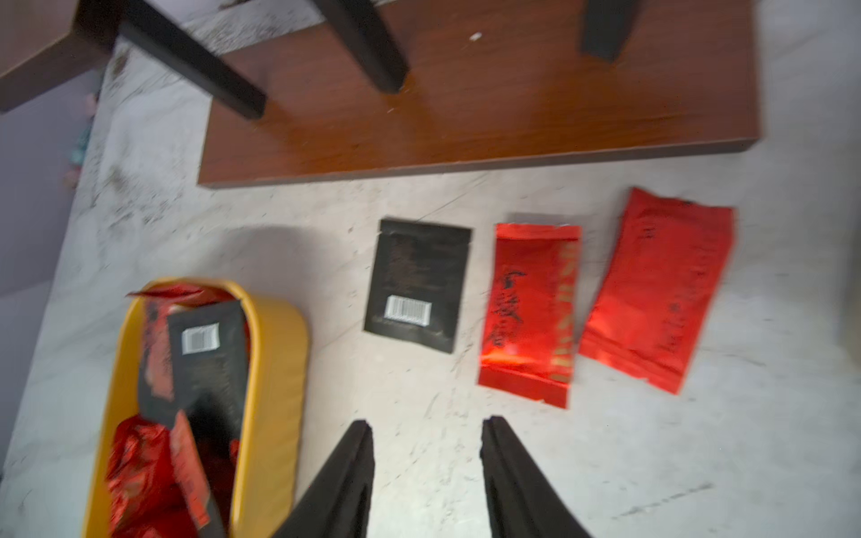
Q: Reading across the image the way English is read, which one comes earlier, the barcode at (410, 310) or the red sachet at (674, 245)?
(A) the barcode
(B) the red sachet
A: (A) the barcode
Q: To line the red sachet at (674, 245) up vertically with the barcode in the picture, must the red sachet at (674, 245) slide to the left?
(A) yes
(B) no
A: (A) yes
